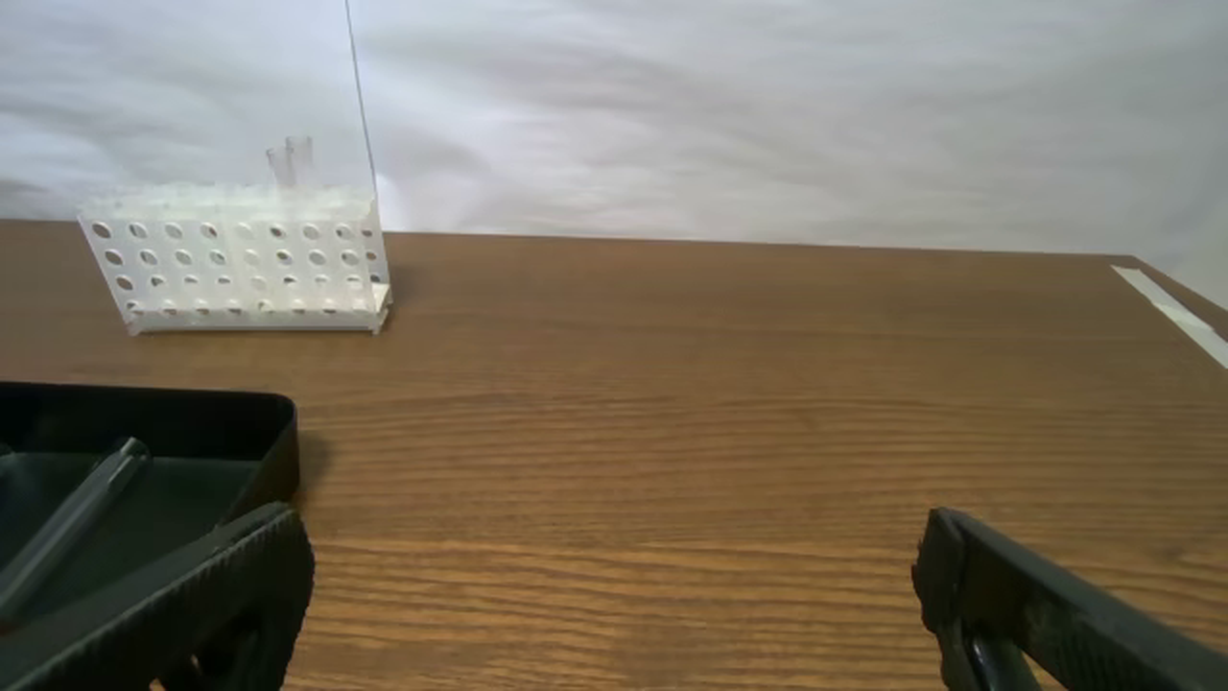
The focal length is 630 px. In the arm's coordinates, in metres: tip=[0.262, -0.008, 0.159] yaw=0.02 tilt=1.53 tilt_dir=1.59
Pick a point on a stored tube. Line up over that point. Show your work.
Stored tube: pixel (77, 503)
Spot straight below the gripper: below the picture
Offset right in the picture ~ -0.259 m
Offset up in the picture ~ 0.152 m
Picture right, in the arm's axes = (cos(yaw), sin(yaw)) = (cos(0.02), sin(0.02)) = (1.000, 0.020)
Picture up, in the arm's axes = (-sin(yaw), cos(yaw)) = (-0.020, 1.000)
Move = offset right * picture right + offset up * picture up = -0.259 * (1.000, 0.020) + 0.152 * (-0.020, 1.000) = (-0.262, 0.147) m
Goal = tip + move = (0.262, -0.008) + (-0.262, 0.147) = (0.000, 0.139) m
Distance to move = sqrt((-0.262)**2 + 0.147**2) = 0.300 m
Lined up before moving (within 0.02 m)? 0.300 >= 0.02, so no
